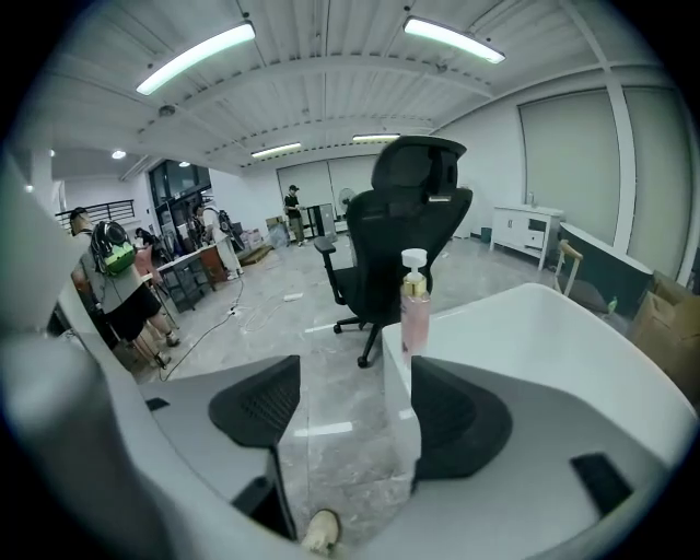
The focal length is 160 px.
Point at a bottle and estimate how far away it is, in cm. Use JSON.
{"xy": [413, 290], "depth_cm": 23.5}
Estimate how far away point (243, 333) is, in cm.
138.0
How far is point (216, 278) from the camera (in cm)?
278.2
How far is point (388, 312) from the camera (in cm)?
73.2
